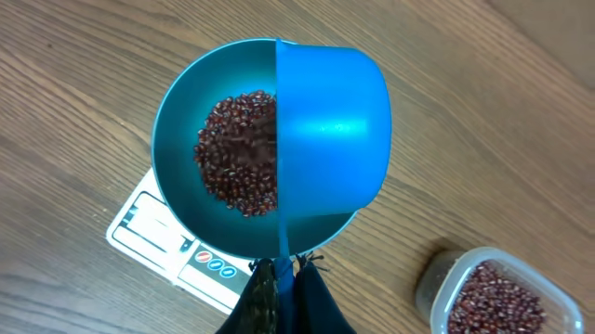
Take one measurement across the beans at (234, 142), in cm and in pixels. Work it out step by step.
Actual size ~ 10.3 cm
Endpoints: (234, 98), (235, 209)
Size in the image = sqrt((235 - 234)**2 + (209 - 98)**2) = 111 px
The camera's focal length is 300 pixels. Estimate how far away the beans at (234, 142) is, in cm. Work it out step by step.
Distance from the camera = focal length * actual size / size in the image = 300 * 10.3 / 111 = 27.8 cm
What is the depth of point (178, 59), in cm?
31.3
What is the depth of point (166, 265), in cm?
29.2
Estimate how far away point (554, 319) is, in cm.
32.3
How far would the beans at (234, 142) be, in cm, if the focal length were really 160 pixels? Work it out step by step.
Distance from the camera = focal length * actual size / size in the image = 160 * 10.3 / 111 = 14.8 cm
